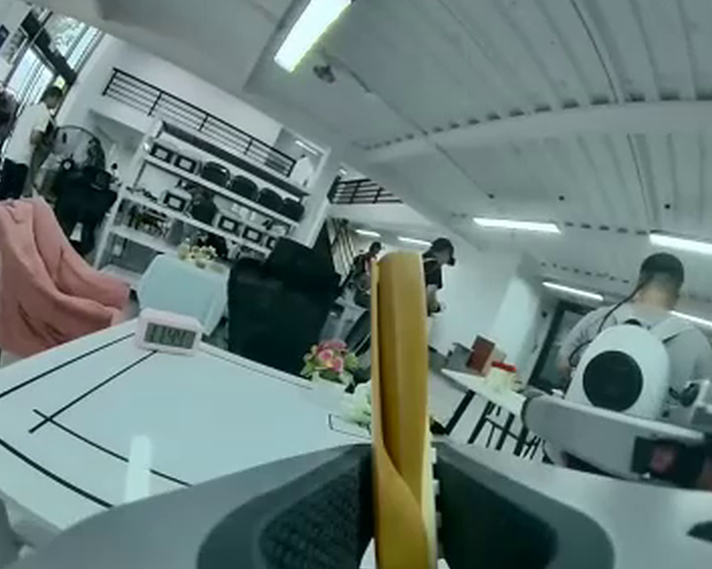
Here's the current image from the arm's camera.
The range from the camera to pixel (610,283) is 400.0 centimeters.
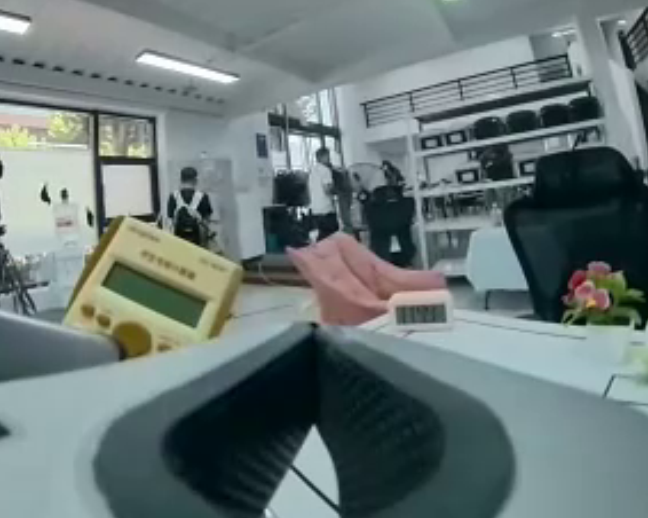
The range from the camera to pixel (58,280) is 334.7 centimeters.
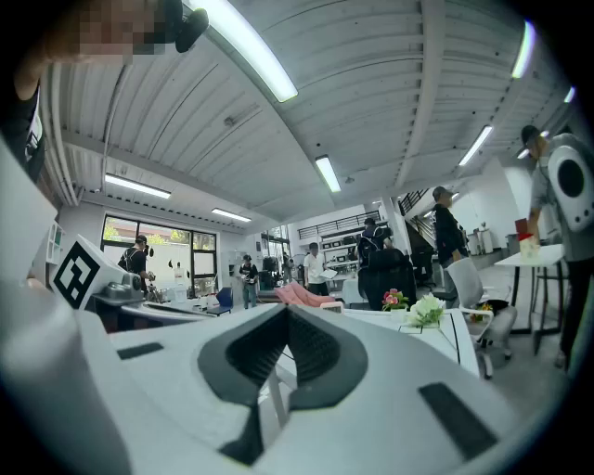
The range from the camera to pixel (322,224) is 450.7 centimeters.
